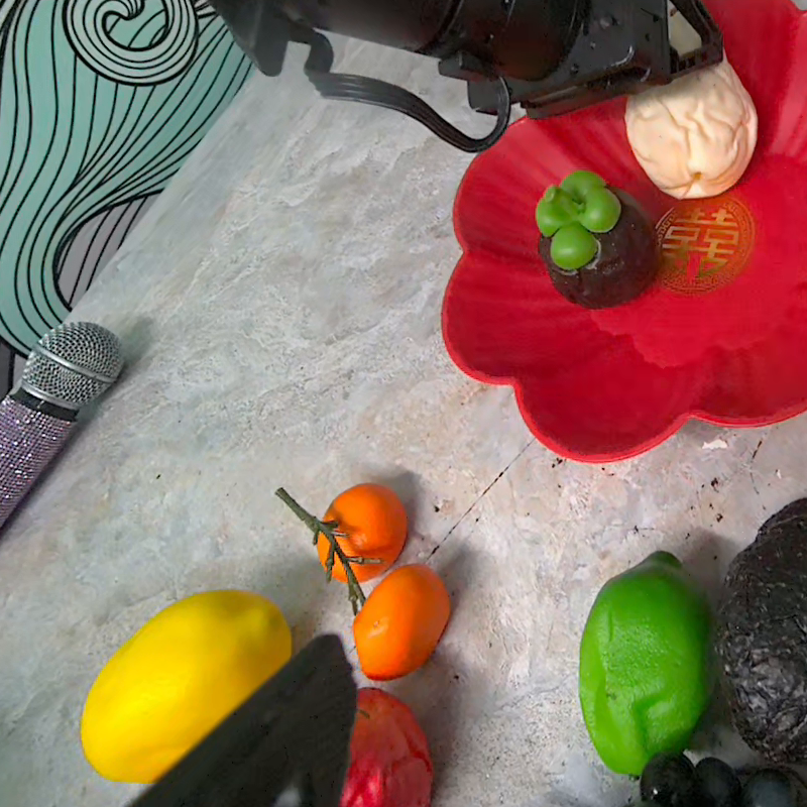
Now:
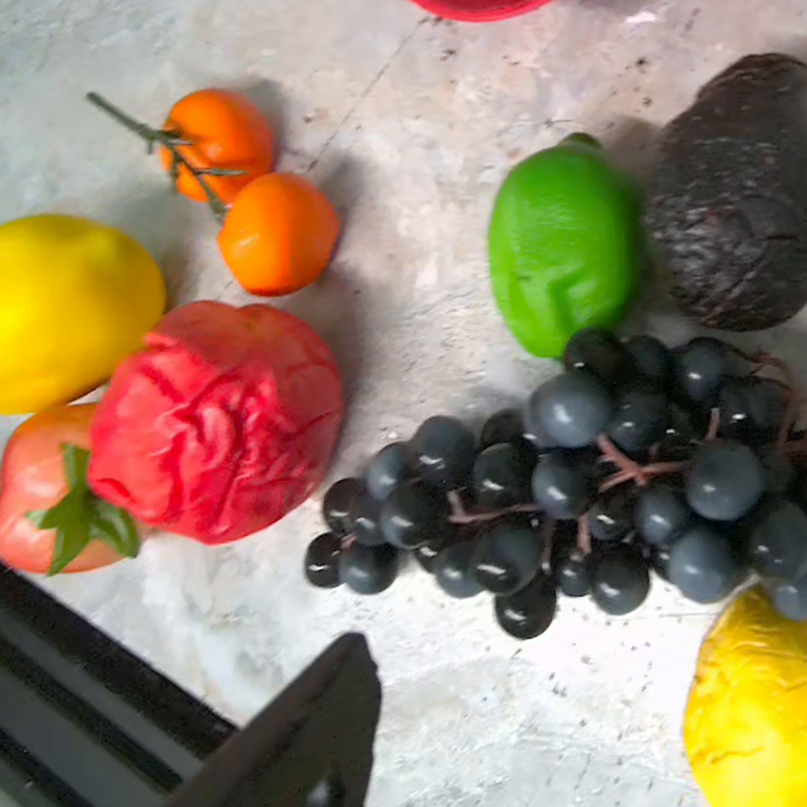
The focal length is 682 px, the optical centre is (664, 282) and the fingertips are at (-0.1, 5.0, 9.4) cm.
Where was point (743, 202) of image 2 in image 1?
[800, 646]
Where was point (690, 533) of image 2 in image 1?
out of view
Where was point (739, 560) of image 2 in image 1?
out of view
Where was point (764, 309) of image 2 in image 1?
out of view
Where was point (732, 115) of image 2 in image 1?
[789, 560]
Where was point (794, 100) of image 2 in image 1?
out of view
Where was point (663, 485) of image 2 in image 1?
out of view
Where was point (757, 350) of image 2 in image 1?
out of view
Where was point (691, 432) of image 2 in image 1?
out of view
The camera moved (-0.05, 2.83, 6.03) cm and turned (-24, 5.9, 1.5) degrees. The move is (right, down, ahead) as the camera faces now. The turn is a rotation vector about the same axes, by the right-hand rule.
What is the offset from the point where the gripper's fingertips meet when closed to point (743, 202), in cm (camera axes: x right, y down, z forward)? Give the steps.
Same point in image 1: (800, 646)
Lens distortion: small, but non-square pixels can throw off triangulation
Depth by eye: about 17.4 cm
Right of the camera = (x - centre x) * depth / focal length = (743 - 664) * 17.4 / 682 = 2.0 cm
Down from the camera = (y - centre y) * depth / focal length = (202 - 282) * 17.4 / 682 = -2.0 cm
Offset = (right, down, depth) - fingertips = (2.0, -2.0, 17.4) - (-0.1, 5.0, 9.4) = (2.1, -7.0, 8.0) cm
Between the fingers? no
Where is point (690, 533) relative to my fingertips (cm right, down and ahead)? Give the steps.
Same point in image 1: out of view, so can't triangulate
Depth by eye: about 16.4 cm
Right of the camera: about 0.6 cm
Down from the camera: about 5.7 cm
Offset = (right, down, depth) - fingertips = (0.6, 5.7, 16.4) - (-0.1, 5.0, 9.4) = (0.7, 0.7, 7.0) cm
Between the fingers? no
